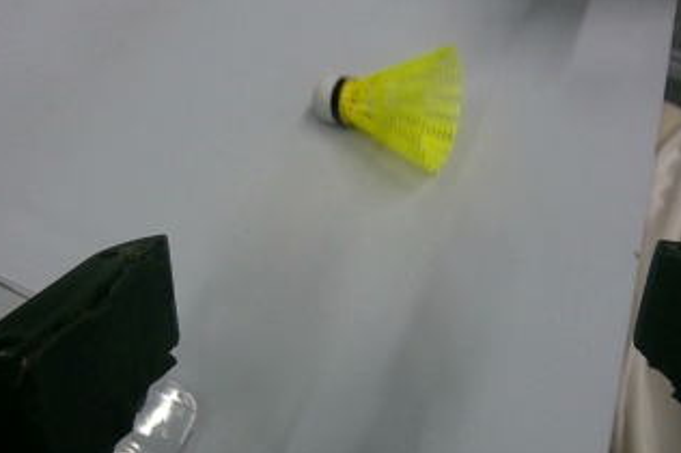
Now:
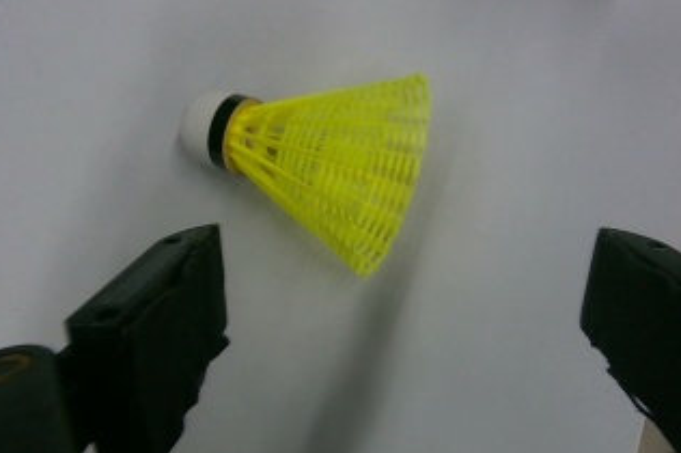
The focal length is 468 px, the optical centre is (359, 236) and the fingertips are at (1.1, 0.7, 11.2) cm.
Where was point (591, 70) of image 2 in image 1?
[564, 90]
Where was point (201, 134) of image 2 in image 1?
[324, 98]
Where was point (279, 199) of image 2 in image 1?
[377, 131]
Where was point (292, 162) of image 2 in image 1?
[380, 110]
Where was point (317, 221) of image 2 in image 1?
[400, 142]
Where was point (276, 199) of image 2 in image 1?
[375, 132]
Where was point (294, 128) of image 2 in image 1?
[380, 92]
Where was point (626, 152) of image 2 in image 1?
[594, 134]
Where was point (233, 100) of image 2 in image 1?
[342, 78]
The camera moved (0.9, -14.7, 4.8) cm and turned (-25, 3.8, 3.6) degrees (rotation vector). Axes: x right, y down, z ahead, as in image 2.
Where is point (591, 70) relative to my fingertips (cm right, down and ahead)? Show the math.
In image 1: (564, 90)
Lens distortion: small
With the camera's turn undone = (564, 90) rotated by (25, -3.8, -3.6) degrees = (562, -197)
Shift in y = -197 - 70 = -267 px
Pixels from centre = -197 - 236 = -433 px
Depth = (focal length * move down - pixels from centre * move ahead) / shift = (468 * (-14.7) - (-433) * 4.8) / (-267) = (-6879.6 - (-2078.4)) / (-267) = -4801.2 / (-267) = 18.0 cm
Right of the camera = (x - centre x) * depth / focal length = (591 - 359) * 18.0 / 468 = 8.9 cm
Down from the camera = (y - centre y) * depth / focal length = (70 - 236) * 18.0 / 468 = -6.4 cm
From the fingertips = (right, down, depth) - fingertips = (8.9, -6.4, 18.0) - (1.1, 0.7, 11.2) = (7.8, -7.1, 6.8) cm
If I closed now, would that point be between the fingertips? no
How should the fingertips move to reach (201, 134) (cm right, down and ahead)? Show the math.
In image 1: (324, 98)
Lens distortion: small
With the camera's turn undone = (324, 98) rotated by (25, -3.8, -3.6) degrees = (259, -175)
Shift in y = -175 - 134 = -309 px
Pixels from centre = -175 - 236 = -411 px
Depth = (focal length * move down - pixels from centre * move ahead) / shift = (468 * (-14.7) - (-411) * 4.8) / (-309) = (-6879.6 - (-1972.8)) / (-309) = -4906.8 / (-309) = 15.9 cm
Right of the camera = (x - centre x) * depth / focal length = (201 - 359) * 15.9 / 468 = -5.4 cm
Down from the camera = (y - centre y) * depth / focal length = (134 - 236) * 15.9 / 468 = -3.5 cm
From the fingertips = (right, down, depth) - fingertips = (-5.4, -3.5, 15.9) - (1.1, 0.7, 11.2) = (-6.5, -4.2, 4.7) cm
If I closed now, would that point be between the fingertips? no
